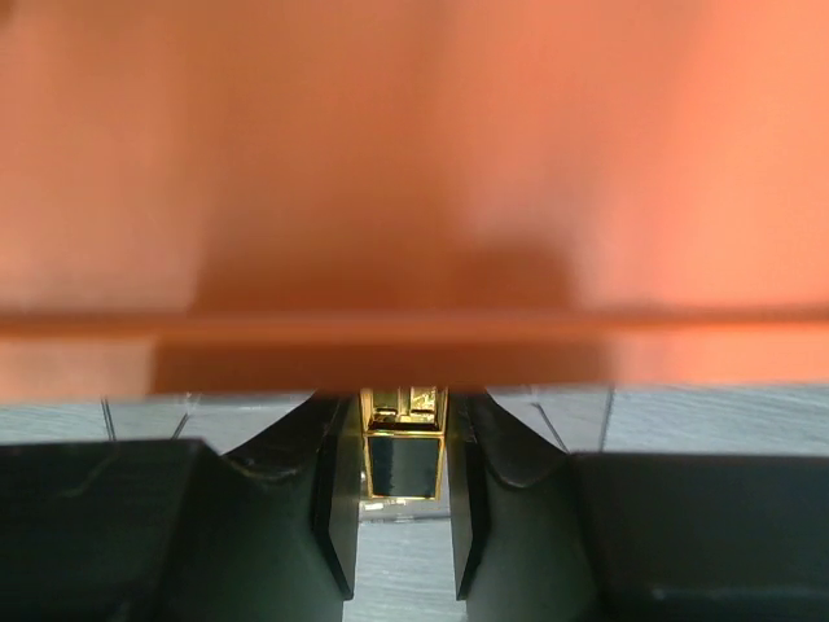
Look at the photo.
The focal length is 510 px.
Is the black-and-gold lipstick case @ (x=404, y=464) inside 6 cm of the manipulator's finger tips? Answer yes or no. Yes.
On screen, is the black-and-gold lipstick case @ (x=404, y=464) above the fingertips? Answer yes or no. No.
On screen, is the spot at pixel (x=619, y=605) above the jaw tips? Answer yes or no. No.
